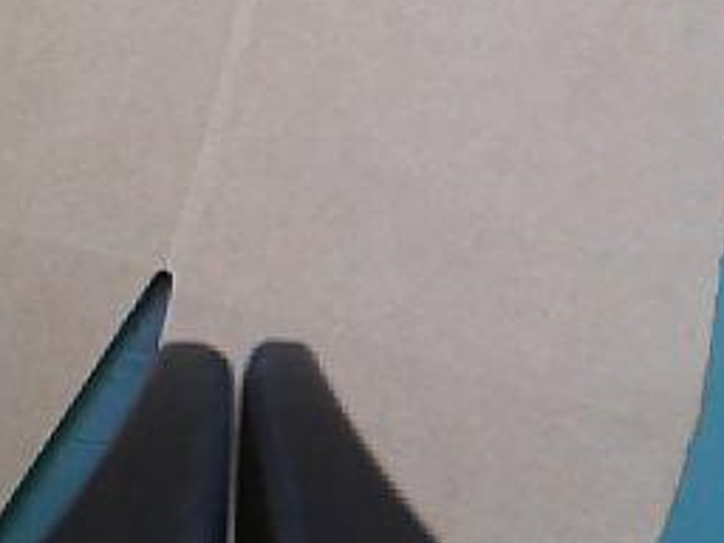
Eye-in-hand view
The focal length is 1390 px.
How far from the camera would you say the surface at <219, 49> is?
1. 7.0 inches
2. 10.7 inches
2.
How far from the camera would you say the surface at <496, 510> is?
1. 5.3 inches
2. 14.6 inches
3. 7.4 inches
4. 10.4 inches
4.
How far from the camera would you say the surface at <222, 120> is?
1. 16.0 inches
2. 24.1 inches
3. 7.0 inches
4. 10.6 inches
4.
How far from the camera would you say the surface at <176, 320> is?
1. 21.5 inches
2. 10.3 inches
2.
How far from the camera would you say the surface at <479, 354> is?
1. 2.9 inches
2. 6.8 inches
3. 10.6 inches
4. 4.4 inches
3.
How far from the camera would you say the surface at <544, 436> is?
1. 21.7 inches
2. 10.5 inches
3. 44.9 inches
2.
